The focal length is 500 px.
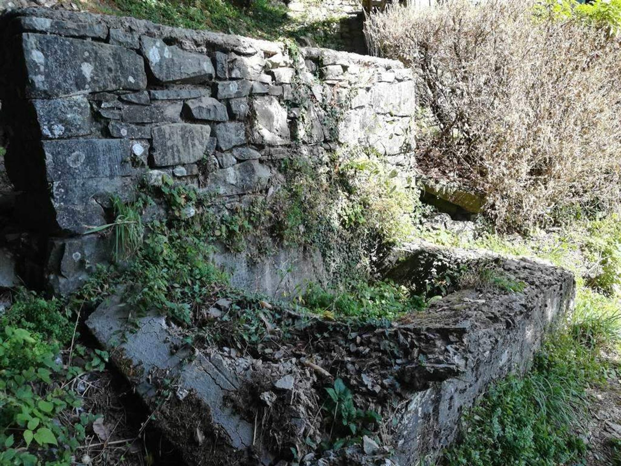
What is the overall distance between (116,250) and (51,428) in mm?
1216

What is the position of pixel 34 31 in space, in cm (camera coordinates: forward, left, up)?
(274, 151, 110)

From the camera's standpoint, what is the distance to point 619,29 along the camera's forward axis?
23.5ft

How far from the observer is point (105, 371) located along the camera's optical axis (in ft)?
8.84

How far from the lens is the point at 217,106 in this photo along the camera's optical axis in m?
3.79

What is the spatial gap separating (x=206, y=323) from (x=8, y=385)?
1.03 m

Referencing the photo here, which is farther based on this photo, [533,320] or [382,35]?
[382,35]

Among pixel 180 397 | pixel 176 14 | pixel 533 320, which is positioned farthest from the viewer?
pixel 176 14

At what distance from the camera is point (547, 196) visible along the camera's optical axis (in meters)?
6.48

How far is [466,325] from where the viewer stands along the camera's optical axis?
315 centimetres

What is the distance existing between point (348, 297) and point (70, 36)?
2889 mm

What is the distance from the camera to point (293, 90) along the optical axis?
4.55m

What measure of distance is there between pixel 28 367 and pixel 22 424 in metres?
0.33

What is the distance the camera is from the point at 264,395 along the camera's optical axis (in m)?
2.44

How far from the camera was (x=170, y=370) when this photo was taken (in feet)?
8.64

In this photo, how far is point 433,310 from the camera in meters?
3.76

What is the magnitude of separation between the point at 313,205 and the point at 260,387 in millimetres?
2554

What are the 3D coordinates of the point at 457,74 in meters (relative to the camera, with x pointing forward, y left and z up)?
(6.75, -1.98, 2.13)

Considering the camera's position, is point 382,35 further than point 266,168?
Yes

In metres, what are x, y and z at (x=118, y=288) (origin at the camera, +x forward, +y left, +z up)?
(3.04, 1.16, -0.34)

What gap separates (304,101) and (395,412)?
9.98 ft

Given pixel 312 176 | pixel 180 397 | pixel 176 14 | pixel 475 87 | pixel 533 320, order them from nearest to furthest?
pixel 180 397 < pixel 533 320 < pixel 312 176 < pixel 475 87 < pixel 176 14

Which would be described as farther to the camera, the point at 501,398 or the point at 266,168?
the point at 266,168
